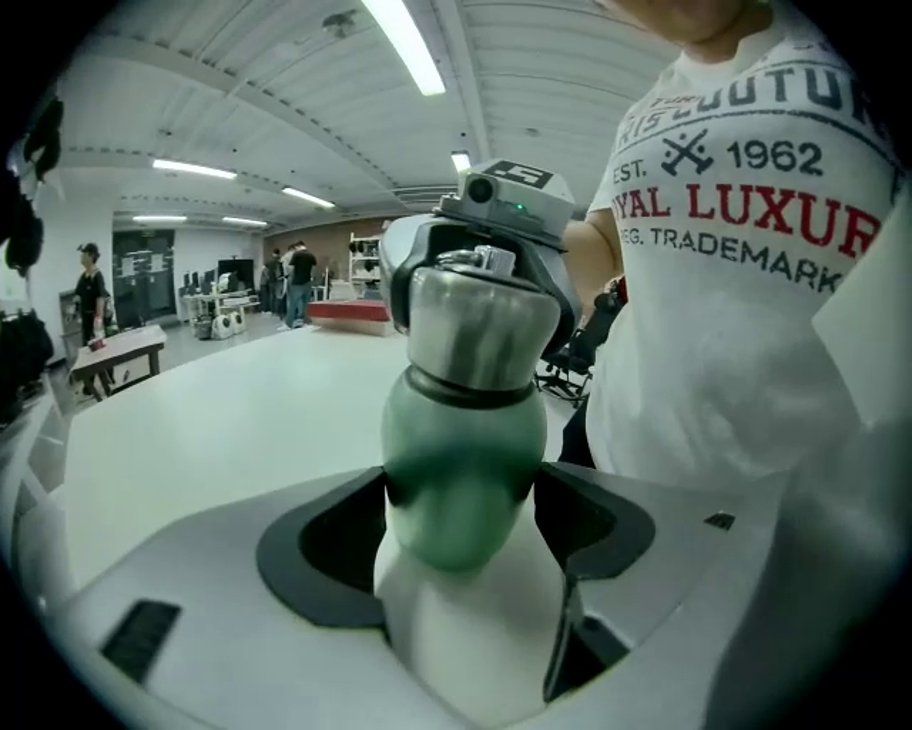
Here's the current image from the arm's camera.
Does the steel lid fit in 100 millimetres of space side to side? Yep.
